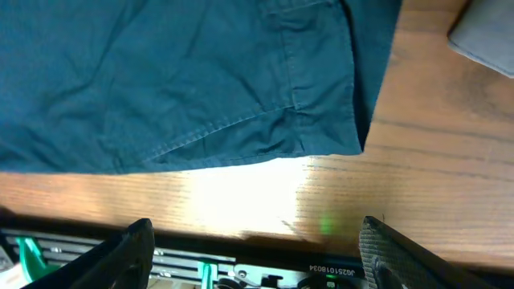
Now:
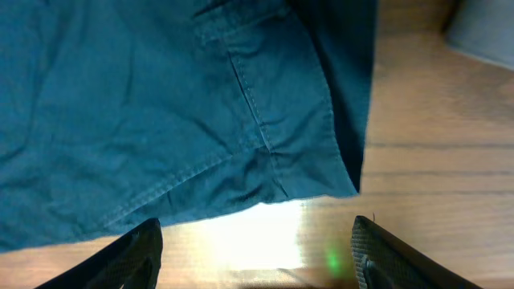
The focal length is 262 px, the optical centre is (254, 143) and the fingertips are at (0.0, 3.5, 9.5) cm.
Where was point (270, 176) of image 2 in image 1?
[294, 132]
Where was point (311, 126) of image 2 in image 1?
[334, 94]
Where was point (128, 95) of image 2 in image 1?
[190, 50]
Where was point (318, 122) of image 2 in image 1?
[340, 91]
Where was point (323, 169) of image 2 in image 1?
[338, 129]
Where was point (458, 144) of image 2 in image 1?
[446, 129]
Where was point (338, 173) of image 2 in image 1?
[349, 133]
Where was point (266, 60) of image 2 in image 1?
[310, 36]
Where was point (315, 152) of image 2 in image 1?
[333, 115]
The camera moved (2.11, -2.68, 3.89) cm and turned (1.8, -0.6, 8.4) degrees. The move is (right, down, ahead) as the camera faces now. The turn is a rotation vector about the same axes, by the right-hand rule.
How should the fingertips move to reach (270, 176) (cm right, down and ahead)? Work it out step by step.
Match in image 1: (294, 132)
Lens distortion: small
Corrected for the turn = (294, 132) rotated by (-1.8, 0.6, -8.4) degrees = (295, 134)
Shift in y = 134 - 176 = -42 px
Pixels from centre = 134 - 143 = -9 px
Depth = (focal length * move down - pixels from centre * move ahead) / shift = (262 * (-2.68) - (-9) * 3.89) / (-42) = (-702.16 - (-35.01)) / (-42) = -667.15 / (-42) = 15.9 cm
Right of the camera = (x - centre x) * depth / focal length = (270 - 254) * 15.9 / 262 = 1.0 cm
Down from the camera = (y - centre y) * depth / focal length = (176 - 143) * 15.9 / 262 = 2.0 cm
From the fingertips = (right, down, depth) - fingertips = (1.0, 2.0, 15.9) - (0.0, 3.5, 9.5) = (1.0, -1.5, 6.4) cm
Is that point where the fingertips would close? no
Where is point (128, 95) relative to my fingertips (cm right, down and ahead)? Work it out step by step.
Match in image 1: (190, 50)
Lens distortion: small
Corrected for the turn = (190, 50) rotated by (-1.8, 0.6, -8.4) degrees = (181, 69)
Shift in x = 181 - 128 = 53 px
Pixels from centre = 181 - 254 = -73 px
Depth = (focal length * move right - pixels from centre * move ahead) / shift = (262 * 2.11 - (-73) * 3.89) / 53 = (552.82 - (-283.97)) / 53 = 836.79 / 53 = 15.8 cm
Right of the camera = (x - centre x) * depth / focal length = (128 - 254) * 15.8 / 262 = -7.6 cm
Down from the camera = (y - centre y) * depth / focal length = (95 - 143) * 15.8 / 262 = -2.9 cm
From the fingertips = (right, down, depth) - fingertips = (-7.6, -2.9, 15.8) - (0.0, 3.5, 9.5) = (-7.6, -6.4, 6.3) cm
Is that point where the fingertips would close? no
